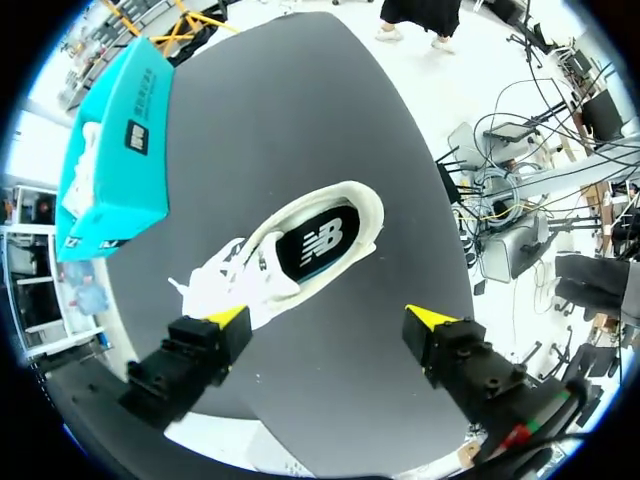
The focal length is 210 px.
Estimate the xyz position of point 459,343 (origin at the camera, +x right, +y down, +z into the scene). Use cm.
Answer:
(5.3, 4.2, 6.2)

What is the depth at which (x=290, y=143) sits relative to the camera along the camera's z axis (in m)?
0.270

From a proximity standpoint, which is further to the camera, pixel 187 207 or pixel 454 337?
pixel 187 207

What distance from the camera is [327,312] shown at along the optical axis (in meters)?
0.264

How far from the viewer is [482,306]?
0.976 m

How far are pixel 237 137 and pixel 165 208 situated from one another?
0.536 ft

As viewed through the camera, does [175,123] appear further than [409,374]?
Yes

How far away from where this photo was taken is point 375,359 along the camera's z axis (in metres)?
0.260

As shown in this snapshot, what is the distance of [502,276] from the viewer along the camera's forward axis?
71.0cm

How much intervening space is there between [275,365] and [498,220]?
1.090 m

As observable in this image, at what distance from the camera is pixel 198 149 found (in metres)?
0.278

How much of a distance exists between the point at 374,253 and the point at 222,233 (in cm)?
20.9

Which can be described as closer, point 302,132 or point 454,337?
point 454,337

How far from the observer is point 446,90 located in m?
1.014

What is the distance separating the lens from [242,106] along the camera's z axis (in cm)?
27.5

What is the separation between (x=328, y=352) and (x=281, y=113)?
1.156ft

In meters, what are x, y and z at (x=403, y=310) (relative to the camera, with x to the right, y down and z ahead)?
(0.107, 0.101, 0.259)

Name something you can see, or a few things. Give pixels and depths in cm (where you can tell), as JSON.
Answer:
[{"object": "shoe", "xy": [291, 255]}, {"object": "dark insole", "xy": [318, 243], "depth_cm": 21.4}]
